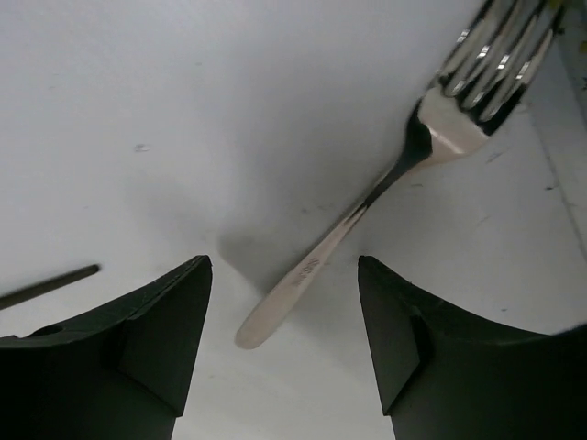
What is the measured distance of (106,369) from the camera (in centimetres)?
7.0

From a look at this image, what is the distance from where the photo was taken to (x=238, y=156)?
12.9 cm

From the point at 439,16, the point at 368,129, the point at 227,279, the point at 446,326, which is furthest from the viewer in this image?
the point at 227,279

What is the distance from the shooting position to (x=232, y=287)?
0.570ft

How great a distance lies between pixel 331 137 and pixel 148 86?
2.47 inches

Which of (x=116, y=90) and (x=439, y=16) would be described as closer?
(x=439, y=16)

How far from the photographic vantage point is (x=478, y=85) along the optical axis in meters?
0.104

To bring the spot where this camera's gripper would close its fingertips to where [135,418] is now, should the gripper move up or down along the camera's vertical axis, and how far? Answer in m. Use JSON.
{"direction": "down", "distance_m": 0.029}

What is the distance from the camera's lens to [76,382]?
0.061 m

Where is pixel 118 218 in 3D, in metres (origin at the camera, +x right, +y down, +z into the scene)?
(-0.077, -0.003, 0.155)

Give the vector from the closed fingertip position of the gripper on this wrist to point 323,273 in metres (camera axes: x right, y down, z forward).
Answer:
(0.018, 0.005, 0.011)

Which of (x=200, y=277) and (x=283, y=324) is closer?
(x=200, y=277)

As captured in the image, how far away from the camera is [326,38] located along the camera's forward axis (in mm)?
102

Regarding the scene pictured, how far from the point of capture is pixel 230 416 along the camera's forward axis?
263 mm

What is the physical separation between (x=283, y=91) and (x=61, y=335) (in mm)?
88

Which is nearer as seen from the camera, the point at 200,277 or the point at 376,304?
the point at 376,304

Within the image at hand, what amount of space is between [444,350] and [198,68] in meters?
0.103

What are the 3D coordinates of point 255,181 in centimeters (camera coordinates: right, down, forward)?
(-1.5, -1.7, 13.5)

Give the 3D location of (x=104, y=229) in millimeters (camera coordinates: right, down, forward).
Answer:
(-86, 2, 160)

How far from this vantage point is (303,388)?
0.738 ft

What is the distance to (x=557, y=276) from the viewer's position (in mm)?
145

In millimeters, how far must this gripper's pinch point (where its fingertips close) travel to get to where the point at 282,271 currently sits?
14

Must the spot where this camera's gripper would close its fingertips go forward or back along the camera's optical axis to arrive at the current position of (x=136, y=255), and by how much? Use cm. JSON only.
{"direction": "forward", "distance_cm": 1.8}

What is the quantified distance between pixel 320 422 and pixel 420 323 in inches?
8.25

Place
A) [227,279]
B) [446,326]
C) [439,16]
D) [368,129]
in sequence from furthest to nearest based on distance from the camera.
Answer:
1. [227,279]
2. [368,129]
3. [439,16]
4. [446,326]

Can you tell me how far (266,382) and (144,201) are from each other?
0.466ft

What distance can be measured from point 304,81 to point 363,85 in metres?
0.018
